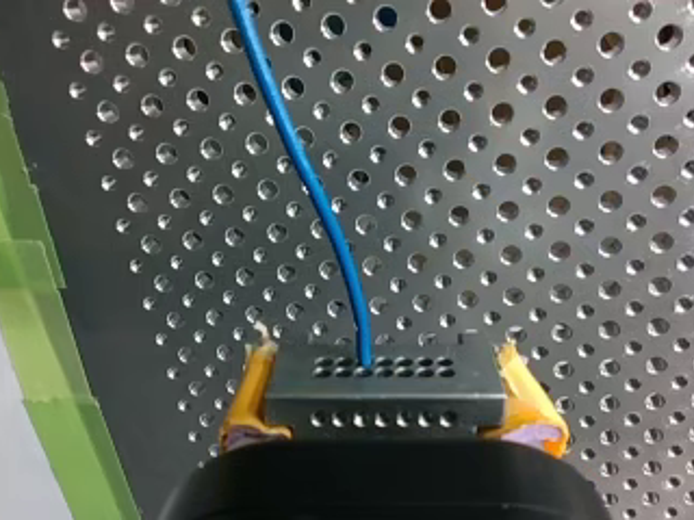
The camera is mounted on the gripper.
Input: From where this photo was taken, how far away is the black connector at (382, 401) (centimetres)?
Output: approximately 11.0 centimetres
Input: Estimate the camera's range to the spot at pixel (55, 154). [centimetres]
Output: approximately 29.2 centimetres
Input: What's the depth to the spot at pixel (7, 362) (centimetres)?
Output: approximately 35.1 centimetres
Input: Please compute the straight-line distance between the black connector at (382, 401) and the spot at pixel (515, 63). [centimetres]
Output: approximately 17.7 centimetres
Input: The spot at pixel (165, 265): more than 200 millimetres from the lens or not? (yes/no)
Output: yes
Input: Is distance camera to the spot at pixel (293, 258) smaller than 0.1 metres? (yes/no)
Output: no
